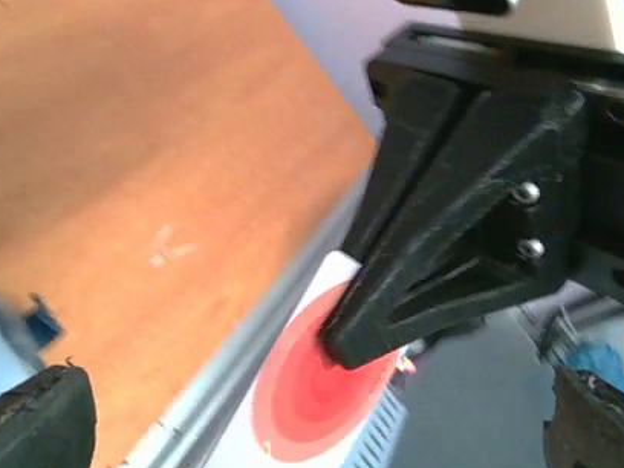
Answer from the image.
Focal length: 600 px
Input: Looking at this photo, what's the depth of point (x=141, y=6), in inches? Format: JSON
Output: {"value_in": 20.5}
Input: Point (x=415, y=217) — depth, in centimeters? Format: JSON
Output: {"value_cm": 14.9}
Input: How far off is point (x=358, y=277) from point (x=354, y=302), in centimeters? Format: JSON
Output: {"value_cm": 0.6}
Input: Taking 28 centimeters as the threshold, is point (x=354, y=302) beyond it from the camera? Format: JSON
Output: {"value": false}
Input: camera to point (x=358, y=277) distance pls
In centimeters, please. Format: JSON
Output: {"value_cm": 14.9}
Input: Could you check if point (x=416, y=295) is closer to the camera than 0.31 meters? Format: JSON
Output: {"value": true}
